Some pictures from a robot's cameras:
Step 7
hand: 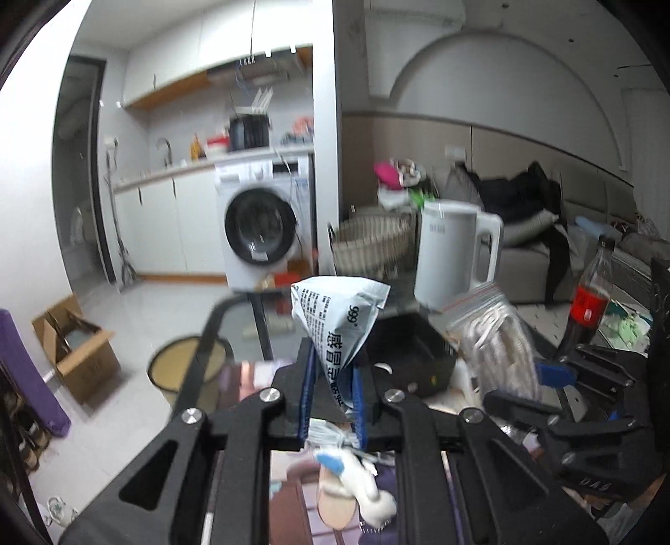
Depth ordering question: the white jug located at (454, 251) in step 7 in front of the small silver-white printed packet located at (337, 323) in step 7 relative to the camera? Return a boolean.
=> False
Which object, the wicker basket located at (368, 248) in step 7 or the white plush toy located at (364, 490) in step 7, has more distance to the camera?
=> The wicker basket.
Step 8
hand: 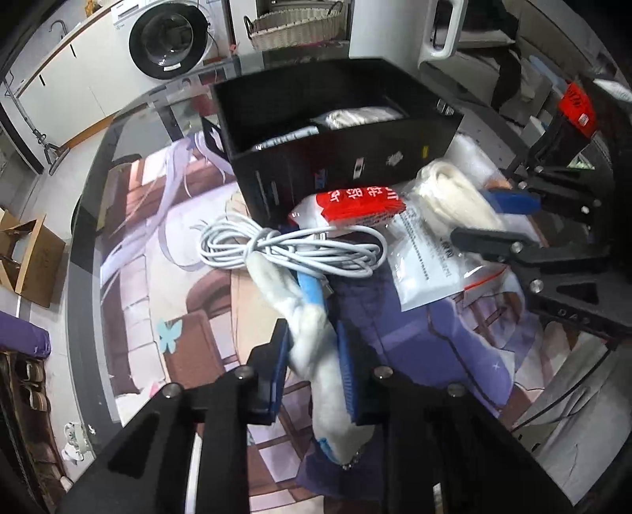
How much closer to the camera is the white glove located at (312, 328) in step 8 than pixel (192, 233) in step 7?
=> 4.9 ft.
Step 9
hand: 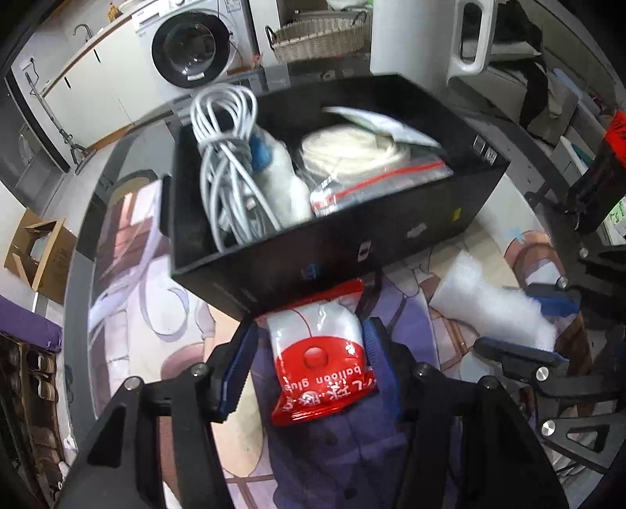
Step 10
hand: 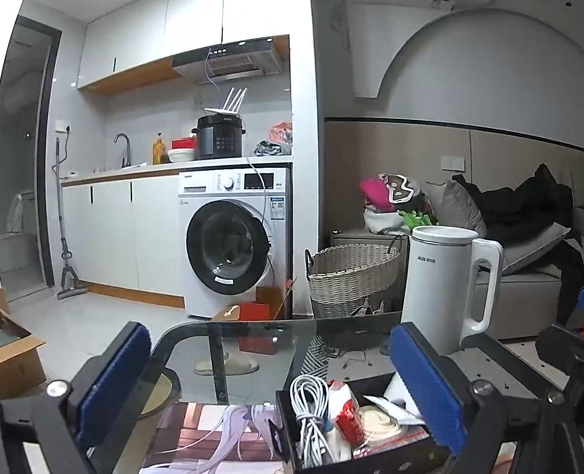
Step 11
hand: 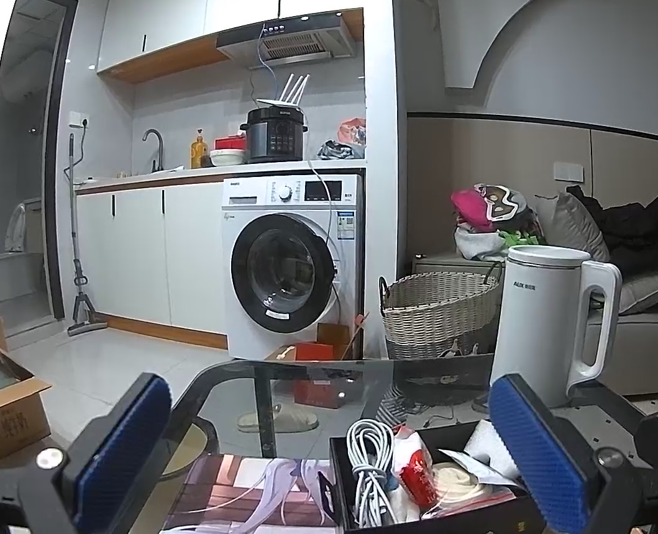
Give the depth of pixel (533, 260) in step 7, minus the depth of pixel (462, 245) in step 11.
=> -1.4 ft.
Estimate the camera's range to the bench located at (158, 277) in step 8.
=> Roughly 0.5 ft.
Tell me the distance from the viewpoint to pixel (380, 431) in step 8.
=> Roughly 0.4 ft.
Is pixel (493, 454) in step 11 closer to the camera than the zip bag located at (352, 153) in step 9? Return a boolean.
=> False
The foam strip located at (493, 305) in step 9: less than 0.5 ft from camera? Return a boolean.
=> True
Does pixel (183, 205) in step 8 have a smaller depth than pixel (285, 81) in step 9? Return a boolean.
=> True
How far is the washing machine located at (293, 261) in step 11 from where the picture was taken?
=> Roughly 5.3 ft.
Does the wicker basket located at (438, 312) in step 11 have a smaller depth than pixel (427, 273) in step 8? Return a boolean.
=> False
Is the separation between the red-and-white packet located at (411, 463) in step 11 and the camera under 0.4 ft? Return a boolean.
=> False
